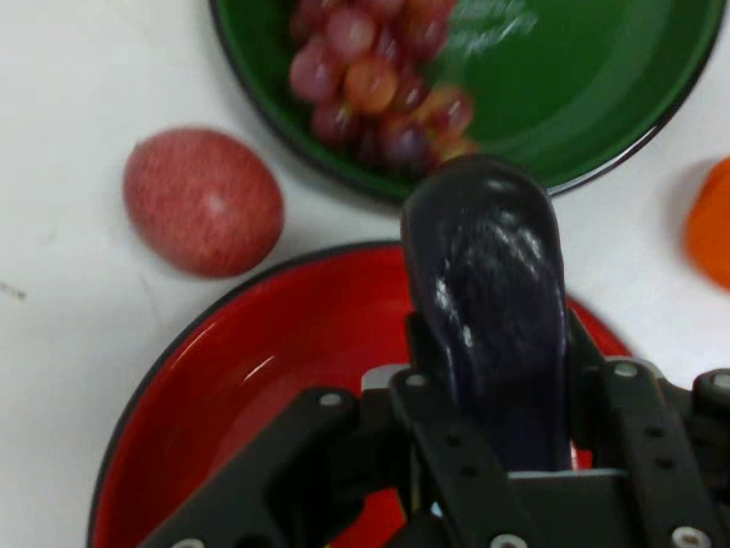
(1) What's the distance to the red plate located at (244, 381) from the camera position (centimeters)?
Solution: 32.8 centimeters
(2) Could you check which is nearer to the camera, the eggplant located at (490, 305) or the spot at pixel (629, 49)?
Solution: the eggplant located at (490, 305)
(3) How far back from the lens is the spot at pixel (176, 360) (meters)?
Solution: 0.305 meters
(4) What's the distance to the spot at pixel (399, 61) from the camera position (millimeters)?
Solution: 309 millimeters
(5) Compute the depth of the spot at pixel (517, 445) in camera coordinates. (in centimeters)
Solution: 17.2 centimeters
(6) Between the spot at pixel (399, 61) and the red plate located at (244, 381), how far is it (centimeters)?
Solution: 14.9 centimeters
